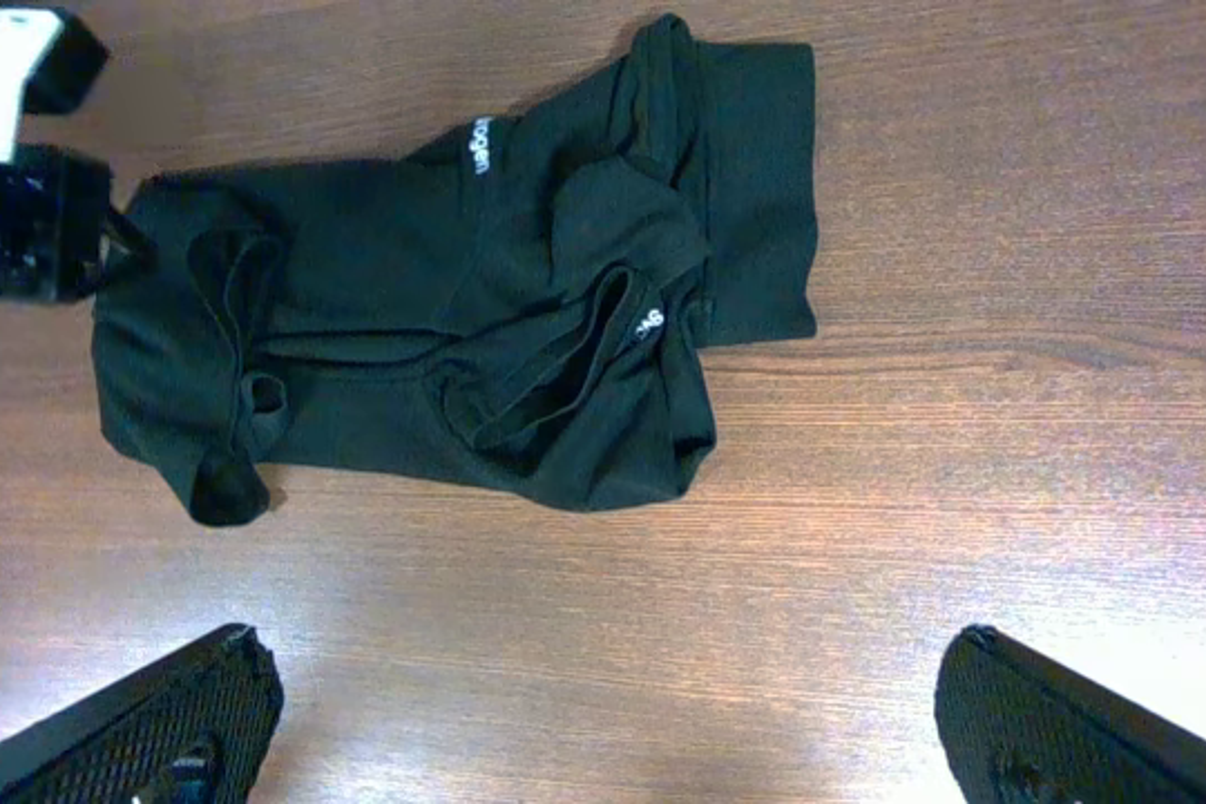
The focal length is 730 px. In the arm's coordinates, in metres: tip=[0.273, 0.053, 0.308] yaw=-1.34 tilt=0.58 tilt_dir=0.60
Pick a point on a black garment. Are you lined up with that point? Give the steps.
Black garment: pixel (434, 313)
Where the gripper would land: (739, 525)
Error right in the picture ≈ -0.182 m
Error up in the picture ≈ 0.126 m
Picture right, in the arm's axes = (cos(yaw), sin(yaw)) = (cos(-1.34), sin(-1.34)) = (0.229, -0.973)
Picture up, in the arm's axes = (-sin(yaw), cos(yaw)) = (0.973, 0.229)
Move = error right × picture right + error up × picture up = -0.182 × (0.229, -0.973) + 0.126 × (0.973, 0.229) = (0.081, 0.206) m
New position = tip + move = (0.273, 0.053) + (0.081, 0.206) = (0.354, 0.259) m
Length of the move = √(0.081² + 0.206²) = 0.221 m
Lined up (within 0.02 m)? 0.221 ≥ 0.02, so no
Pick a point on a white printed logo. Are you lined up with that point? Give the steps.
White printed logo: pixel (483, 121)
Where the gripper would land: (739, 525)
Error right in the picture ≈ -0.149 m
Error up in the picture ≈ 0.243 m
Picture right, in the arm's axes = (cos(yaw), sin(yaw)) = (cos(-1.34), sin(-1.34)) = (0.229, -0.973)
Picture up, in the arm's axes = (-sin(yaw), cos(yaw)) = (0.973, 0.229)
Move = error right × picture right + error up × picture up = -0.149 × (0.229, -0.973) + 0.243 × (0.973, 0.229) = (0.202, 0.201) m
New position = tip + move = (0.273, 0.053) + (0.202, 0.201) = (0.475, 0.254) m
Length of the move = √(0.202² + 0.201²) = 0.285 m
Lined up (within 0.02 m)? 0.285 ≥ 0.02, so no
